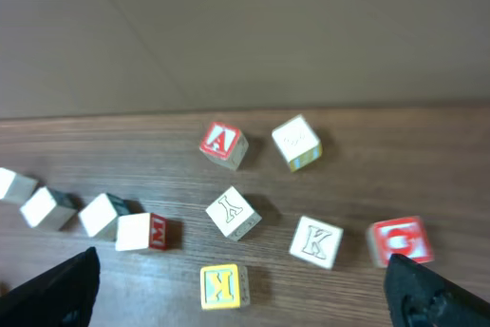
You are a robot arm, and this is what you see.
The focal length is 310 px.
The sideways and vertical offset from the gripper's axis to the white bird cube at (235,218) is 0.6 cm left and 7.4 cm down.
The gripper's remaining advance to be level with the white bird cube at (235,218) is 12.8 cm.
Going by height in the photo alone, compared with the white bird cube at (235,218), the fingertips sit lower.
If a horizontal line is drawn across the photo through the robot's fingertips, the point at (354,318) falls below it.
